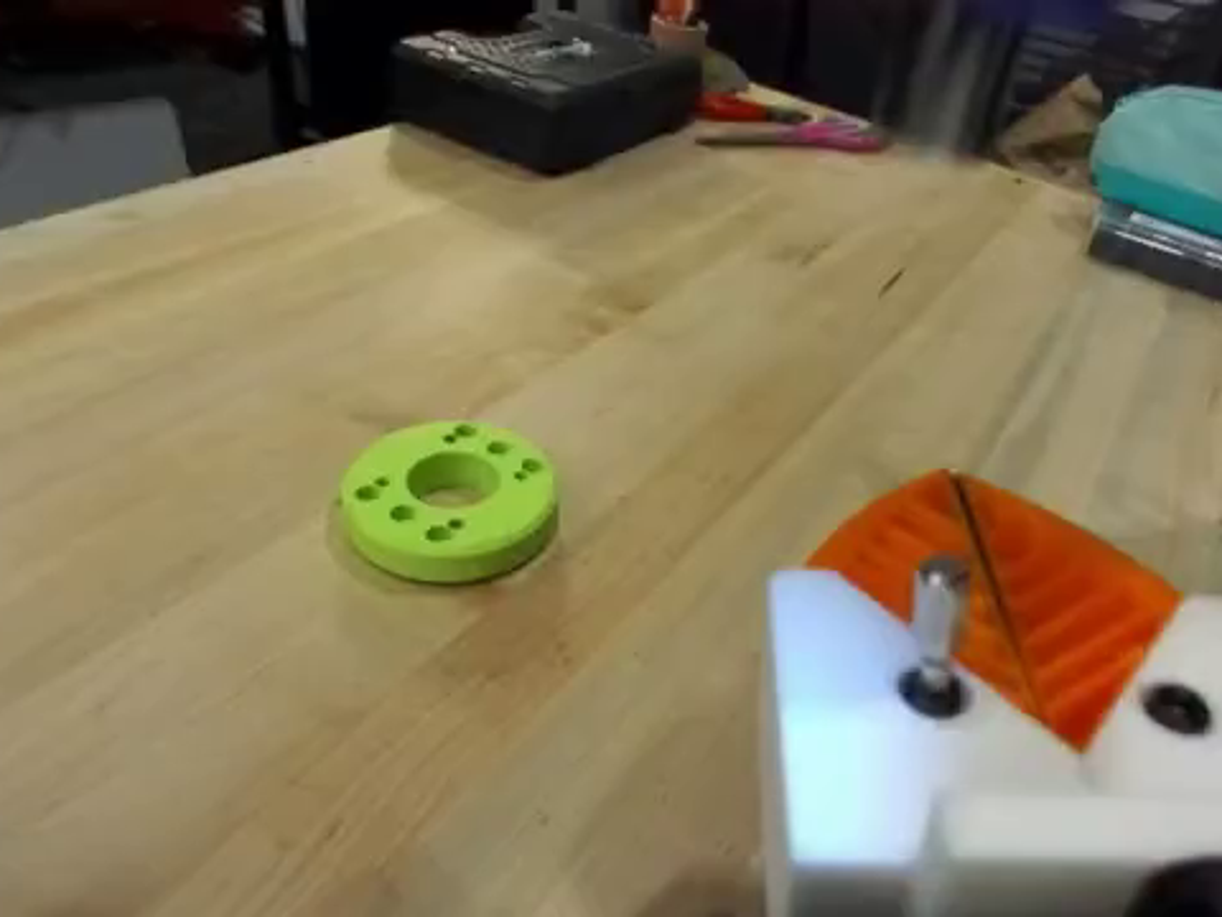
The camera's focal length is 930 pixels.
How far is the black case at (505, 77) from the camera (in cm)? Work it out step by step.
Actual size ≈ 23.1 cm
Edges: (399, 44), (671, 129)
Apparent size = √((671 - 399)² + (129 - 44)²) = 285 px
Depth = focal length · actual size / apparent size = 930 · 23.1 / 285 = 75.4 cm
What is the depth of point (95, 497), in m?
0.379
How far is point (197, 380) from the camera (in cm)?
45.1
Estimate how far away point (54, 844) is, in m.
0.270
